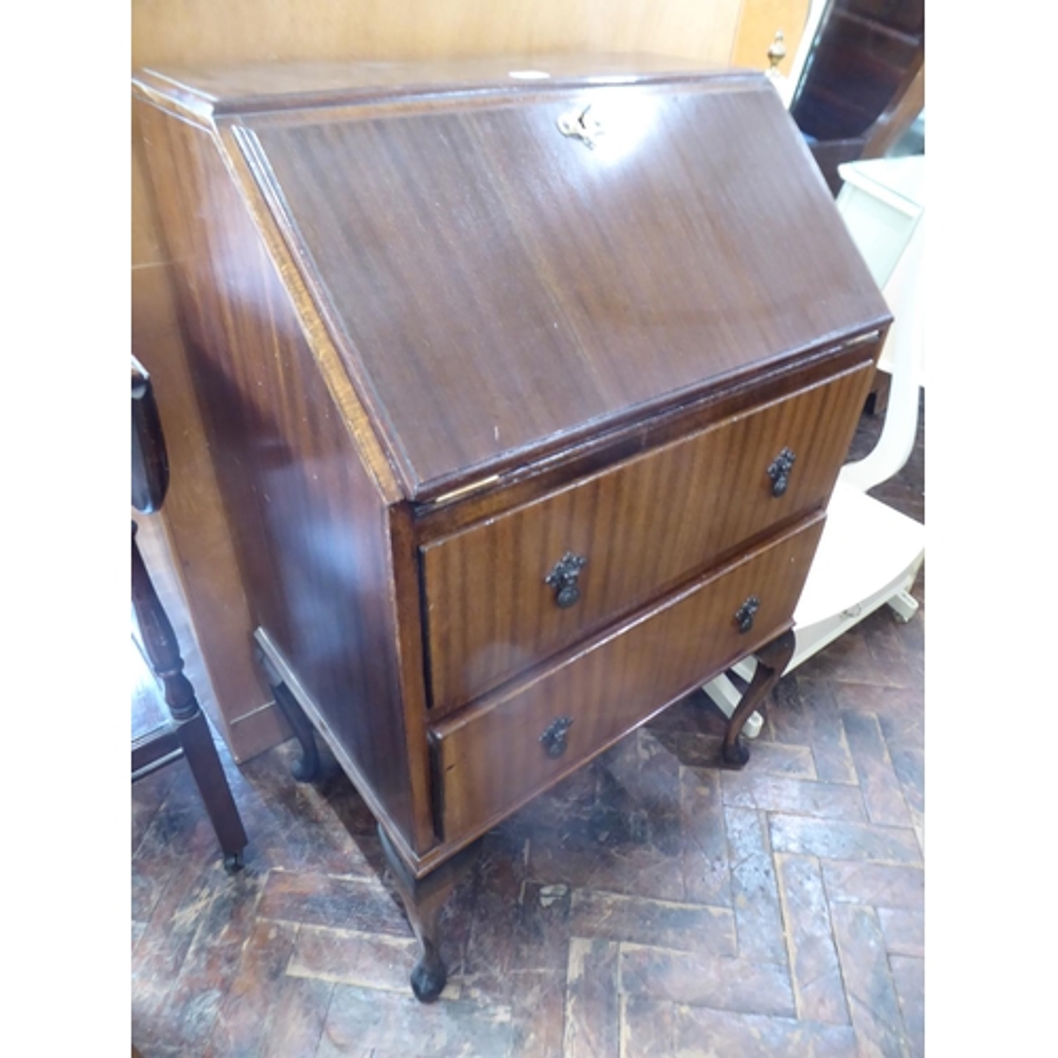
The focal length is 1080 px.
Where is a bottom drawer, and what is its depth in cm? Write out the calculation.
Pixel: (610, 684)
Opposite edges: (441, 798), (822, 527)
Size in the image = √((822 − 441)² + (798 − 527)²) = 468 px
Real size ≈ 58.7 cm
Depth = focal length × real size ÷ size in the image = 1080 × 58.7 ÷ 468 = 135.5 cm
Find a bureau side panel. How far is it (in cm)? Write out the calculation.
Pixel: (288, 475)
Opposite edges: (161, 113), (409, 843)
Size in the image = √((409 − 161)² + (843 − 113)²) = 771 px
Real size ≈ 83.0 cm
Depth = focal length × real size ÷ size in the image = 1080 × 83.0 ÷ 771 = 116.3 cm
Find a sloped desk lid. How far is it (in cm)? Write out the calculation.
Pixel: (544, 242)
Opposite edges: (278, 216), (868, 274)
Size in the image = √((868 − 278)² + (274 − 216)²) = 593 px
Real size ≈ 60.6 cm
Depth = focal length × real size ÷ size in the image = 1080 × 60.6 ÷ 593 = 110.4 cm
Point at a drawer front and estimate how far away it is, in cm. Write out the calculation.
Pixel: (625, 536)
Opposite edges: (430, 646), (870, 375)
Size in the image = √((870 − 430)² + (646 − 375)²) = 517 px
Real size ≈ 57.6 cm
Depth = focal length × real size ÷ size in the image = 1080 × 57.6 ÷ 517 = 120.3 cm
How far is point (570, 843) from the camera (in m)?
1.782
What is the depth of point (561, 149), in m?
1.156
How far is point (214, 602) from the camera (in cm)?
162.1
